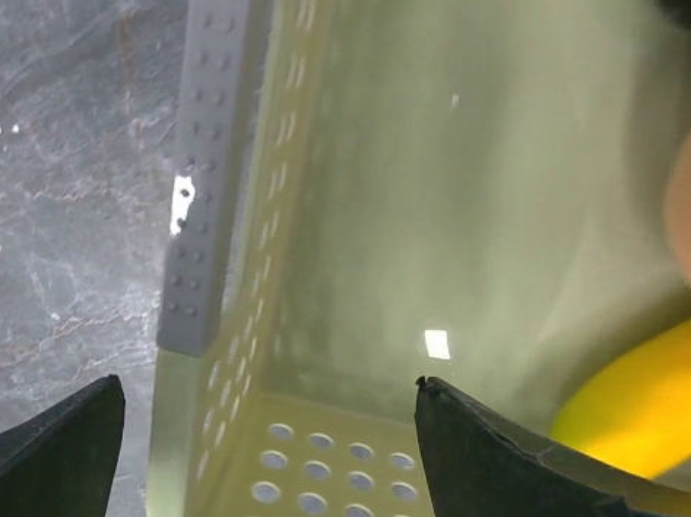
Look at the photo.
[request] How far sideways must you move the gripper to be aligned with the yellow banana, in inches? No need to be exact. Reply in plain English.
[reply] Close to 5 in right.
[request] How much further along its pointing direction must the tool tip go to reach the level of the basket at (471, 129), in inches? No need to be exact. Reply in plain English.
[reply] Approximately 3 in.
[request] Is the basket sitting left or right of the fingertips? Reply in plain English.
[reply] For the basket, it's right.
[request] Depth reading at the yellow banana, in inches? No need to be exact. Reply in plain English.
[reply] 7 in from the camera.
